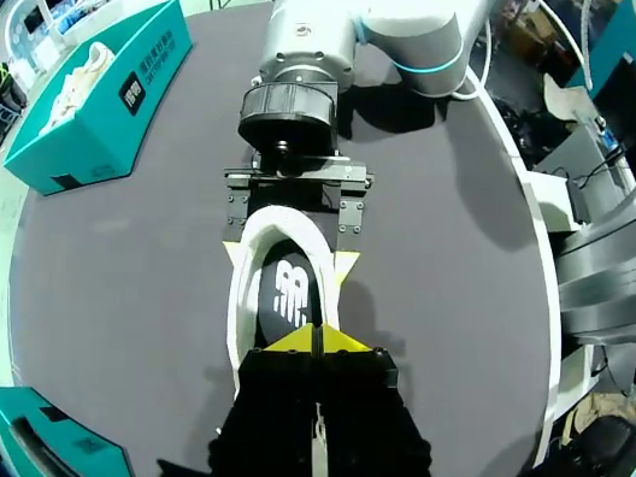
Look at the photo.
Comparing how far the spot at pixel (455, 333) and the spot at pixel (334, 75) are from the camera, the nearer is the spot at pixel (334, 75).
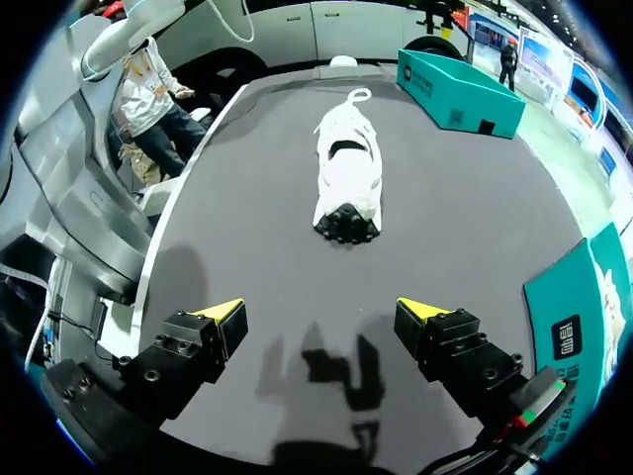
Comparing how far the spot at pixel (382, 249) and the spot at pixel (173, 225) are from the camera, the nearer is the spot at pixel (382, 249).
